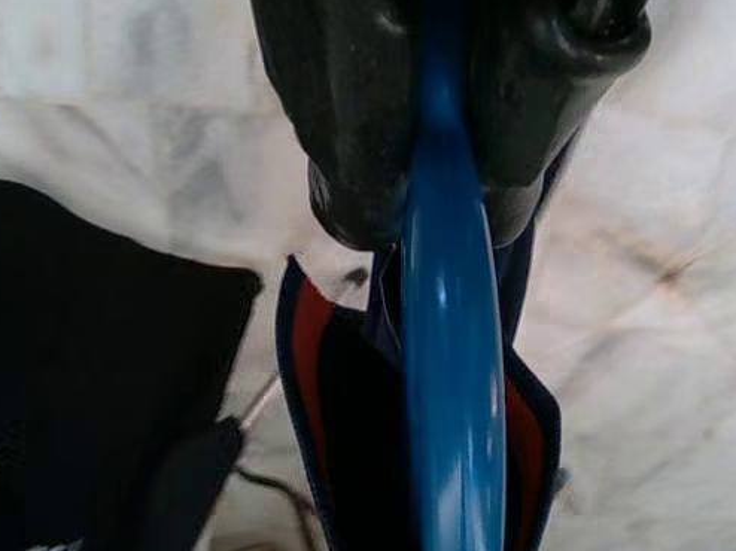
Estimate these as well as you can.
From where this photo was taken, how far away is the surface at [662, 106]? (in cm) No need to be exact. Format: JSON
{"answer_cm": 78}
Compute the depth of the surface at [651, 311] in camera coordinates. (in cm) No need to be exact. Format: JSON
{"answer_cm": 101}
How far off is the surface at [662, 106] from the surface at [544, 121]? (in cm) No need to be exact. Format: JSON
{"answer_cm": 84}
